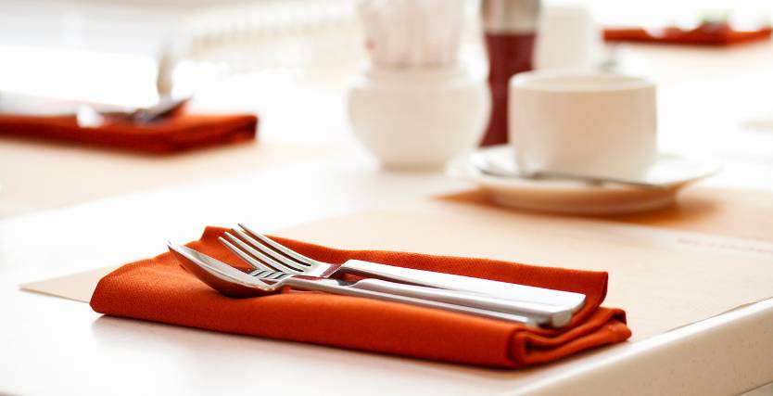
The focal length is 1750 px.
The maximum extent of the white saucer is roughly 159 millimeters.
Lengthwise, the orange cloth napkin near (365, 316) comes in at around 228 millimeters.
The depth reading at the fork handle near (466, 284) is 766 millimeters.
